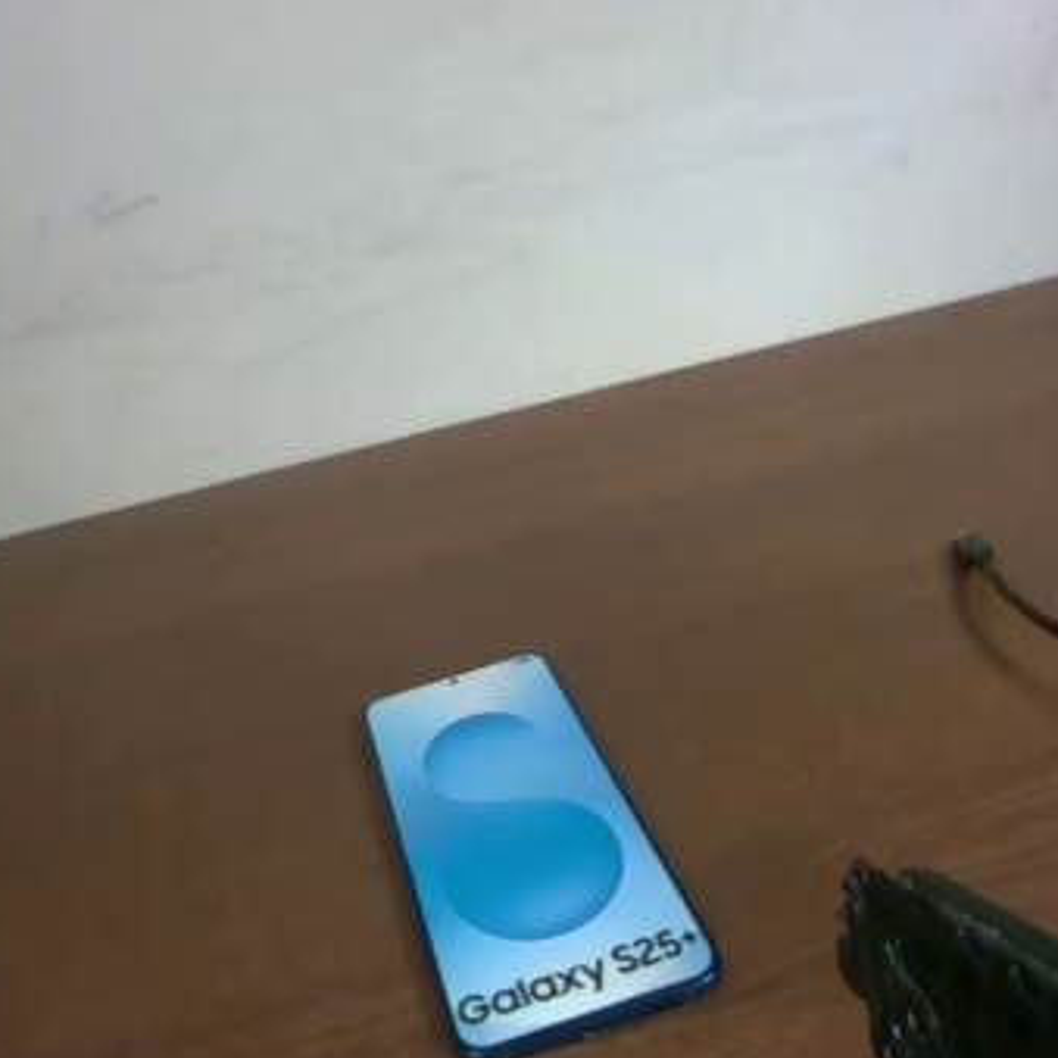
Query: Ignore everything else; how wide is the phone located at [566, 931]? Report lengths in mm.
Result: Approx. 72 mm.
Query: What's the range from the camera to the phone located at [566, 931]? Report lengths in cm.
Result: Approx. 28.7 cm.
